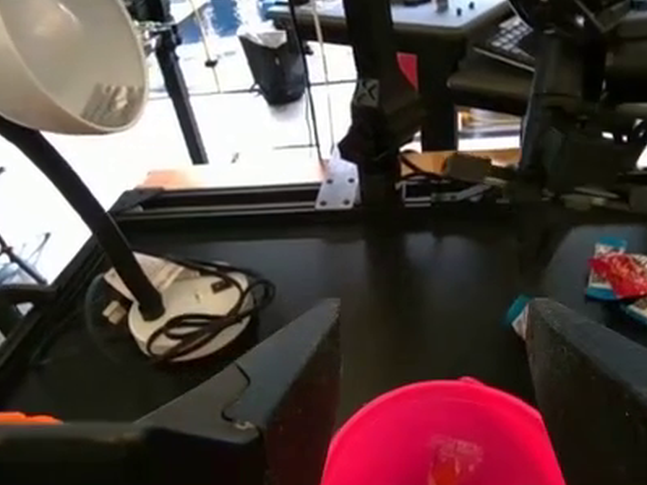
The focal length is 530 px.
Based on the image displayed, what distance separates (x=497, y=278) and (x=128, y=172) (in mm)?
2319

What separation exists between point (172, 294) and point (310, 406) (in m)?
0.50

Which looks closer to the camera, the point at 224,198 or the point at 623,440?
the point at 623,440

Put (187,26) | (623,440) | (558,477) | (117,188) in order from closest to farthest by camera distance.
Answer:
1. (623,440)
2. (558,477)
3. (187,26)
4. (117,188)

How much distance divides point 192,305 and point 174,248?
0.528 ft

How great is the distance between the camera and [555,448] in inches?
3.47

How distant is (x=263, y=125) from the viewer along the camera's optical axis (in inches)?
115.63

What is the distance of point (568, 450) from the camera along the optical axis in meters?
0.08

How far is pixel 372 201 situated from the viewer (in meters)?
0.66

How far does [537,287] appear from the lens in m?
0.53

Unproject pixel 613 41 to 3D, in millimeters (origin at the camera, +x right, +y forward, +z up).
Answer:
(216, 368, 150)

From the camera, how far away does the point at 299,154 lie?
8.509 feet

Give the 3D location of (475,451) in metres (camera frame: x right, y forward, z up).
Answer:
(0.099, 0.332, -0.135)

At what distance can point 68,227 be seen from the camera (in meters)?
2.40

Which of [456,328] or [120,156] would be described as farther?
[120,156]

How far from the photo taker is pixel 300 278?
60.3 centimetres

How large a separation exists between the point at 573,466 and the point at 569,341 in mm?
21

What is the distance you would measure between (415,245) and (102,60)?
37.5cm

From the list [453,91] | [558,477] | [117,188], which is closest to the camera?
[558,477]

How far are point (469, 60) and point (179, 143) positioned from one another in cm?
208.9

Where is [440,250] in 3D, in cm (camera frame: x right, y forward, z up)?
(13.7, 60.5, -0.9)

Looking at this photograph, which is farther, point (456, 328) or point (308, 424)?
point (456, 328)

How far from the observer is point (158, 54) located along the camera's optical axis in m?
2.13
